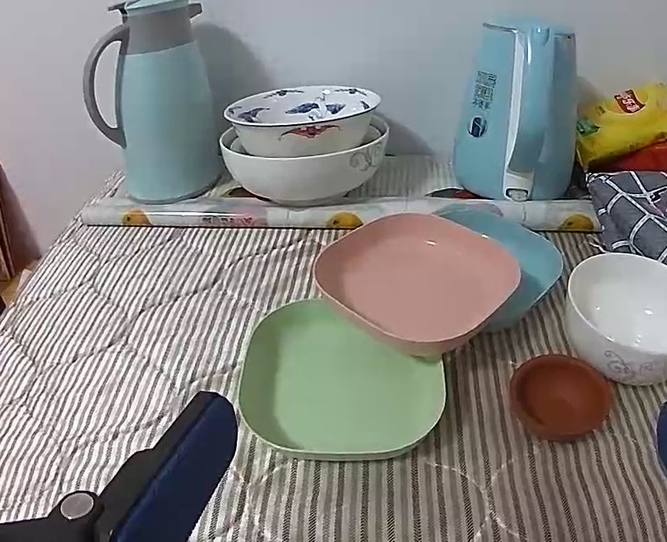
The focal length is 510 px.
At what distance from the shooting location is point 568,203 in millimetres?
488

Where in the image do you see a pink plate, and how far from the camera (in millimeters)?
[418,278], 403 millimeters

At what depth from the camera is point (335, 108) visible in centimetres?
61.3

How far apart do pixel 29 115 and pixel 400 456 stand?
2.465 feet

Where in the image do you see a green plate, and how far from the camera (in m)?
(342,385), 0.364 m

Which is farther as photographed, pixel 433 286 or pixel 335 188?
pixel 335 188

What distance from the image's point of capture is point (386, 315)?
0.377 meters

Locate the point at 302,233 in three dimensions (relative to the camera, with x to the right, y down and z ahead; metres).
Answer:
(-0.033, -0.038, 0.524)

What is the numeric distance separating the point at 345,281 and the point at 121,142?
0.346 meters

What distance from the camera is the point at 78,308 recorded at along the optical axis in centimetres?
45.6

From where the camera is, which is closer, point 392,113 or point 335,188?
point 335,188

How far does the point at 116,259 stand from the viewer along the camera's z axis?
0.514 metres

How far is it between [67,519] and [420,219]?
38.8 cm

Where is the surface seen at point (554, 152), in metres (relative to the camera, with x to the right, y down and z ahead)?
(0.234, -0.128, 0.495)

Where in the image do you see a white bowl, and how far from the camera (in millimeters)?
(638, 315), 361 millimeters

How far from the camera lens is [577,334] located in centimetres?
32.8

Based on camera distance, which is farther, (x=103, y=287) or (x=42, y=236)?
(x=42, y=236)

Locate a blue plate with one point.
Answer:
(523, 257)

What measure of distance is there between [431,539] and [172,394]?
0.714 ft

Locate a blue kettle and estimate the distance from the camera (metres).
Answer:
(523, 109), 0.423 metres

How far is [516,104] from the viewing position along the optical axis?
0.463 meters

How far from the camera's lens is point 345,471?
311 mm

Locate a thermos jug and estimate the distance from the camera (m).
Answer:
(161, 101), 0.527 m
